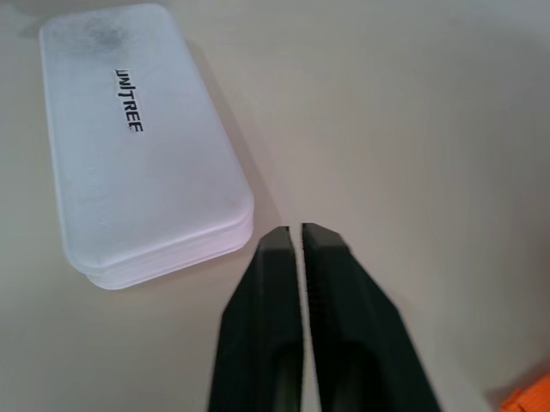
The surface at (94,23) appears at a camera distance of 6.9 inches.
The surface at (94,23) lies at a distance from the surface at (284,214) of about 5.5 inches.
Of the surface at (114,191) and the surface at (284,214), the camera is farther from the surface at (284,214).
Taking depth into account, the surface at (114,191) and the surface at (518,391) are 6.6 inches apart.
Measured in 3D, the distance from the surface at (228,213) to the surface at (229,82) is 4.2 inches.
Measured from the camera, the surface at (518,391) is 4.9 inches away.
